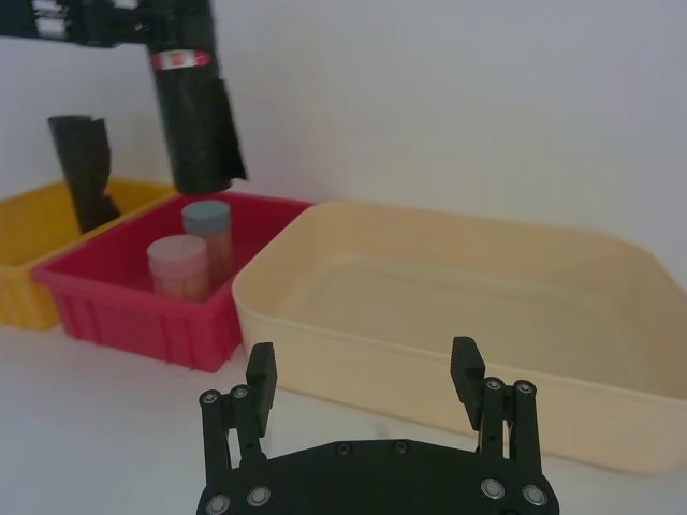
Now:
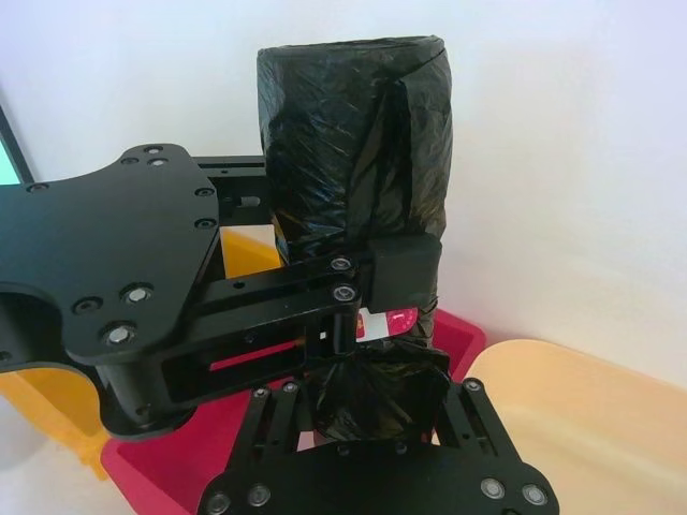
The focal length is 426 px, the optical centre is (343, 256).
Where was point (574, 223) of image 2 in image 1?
[350, 112]
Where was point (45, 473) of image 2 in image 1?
out of view
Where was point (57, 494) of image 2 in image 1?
out of view
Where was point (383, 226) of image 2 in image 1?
out of view
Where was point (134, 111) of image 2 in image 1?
[18, 81]
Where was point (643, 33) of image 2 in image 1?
out of view
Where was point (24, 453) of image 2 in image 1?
out of view
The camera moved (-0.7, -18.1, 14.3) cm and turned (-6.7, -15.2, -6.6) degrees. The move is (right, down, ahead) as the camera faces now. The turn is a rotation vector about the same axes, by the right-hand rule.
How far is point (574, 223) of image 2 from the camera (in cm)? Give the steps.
Match in image 1: (350, 112)
Lens distortion: small
Corrected for the turn = (350, 112) rotated by (6.7, 15.2, 6.6) degrees = (491, 54)
Parallax in y = 54 − 223 = -169 px
Pixels from centre = 54 − 256 = -202 px
Depth = (focal length × move down − pixels from centre × move ahead) ÷ parallax = (426 × (-18.1) − (-202) × 14.3) ÷ (-169) = (-7710.6 − (-2888.6)) ÷ (-169) = -4822 ÷ (-169) = 28.5 cm
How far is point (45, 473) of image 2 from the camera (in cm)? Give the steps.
Match in image 1: out of view, so can't triangulate
Depth by eye ≈ 32.6 cm
